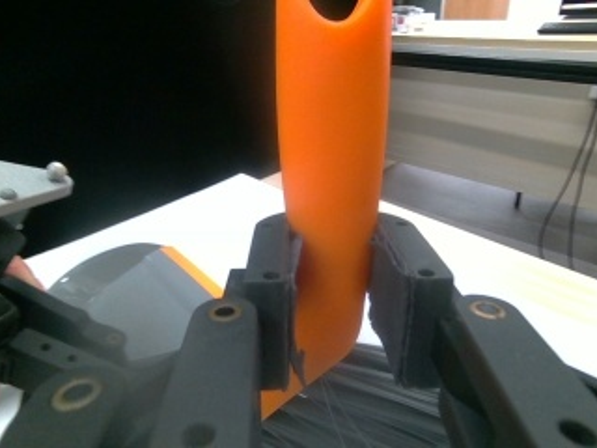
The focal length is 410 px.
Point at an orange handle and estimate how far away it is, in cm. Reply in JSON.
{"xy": [331, 53], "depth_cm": 7.8}
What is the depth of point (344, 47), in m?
0.078
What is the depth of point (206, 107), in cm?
106.7
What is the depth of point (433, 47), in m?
1.195
